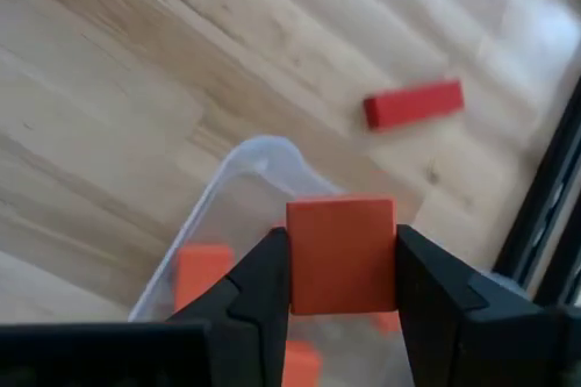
- which of the red block at (414, 104) and the orange-coral block at (341, 257) does the camera see from farther away
- The red block, I'd say.
- Does the red block at (414, 104) measure wider than 5 cm across?
- No.
- Quick check: how far is the red block at (414, 104) from the orange-coral block at (341, 257) (cm)? Round it.
- It comes to 20 cm.
